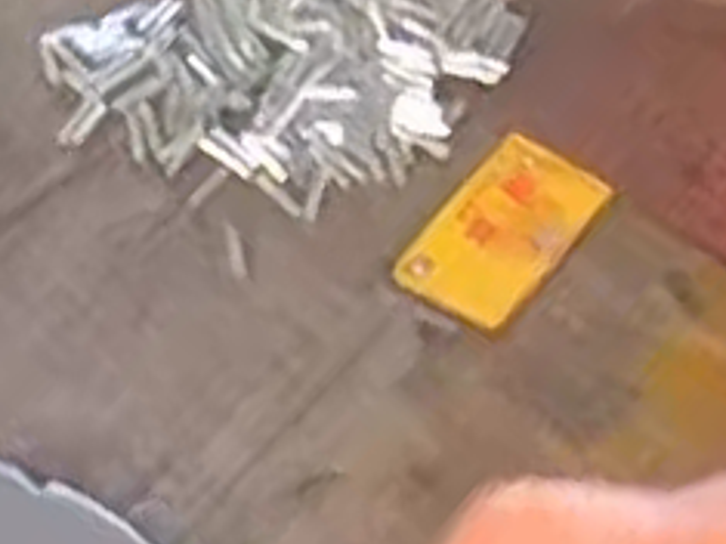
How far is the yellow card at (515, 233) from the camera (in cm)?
36.4
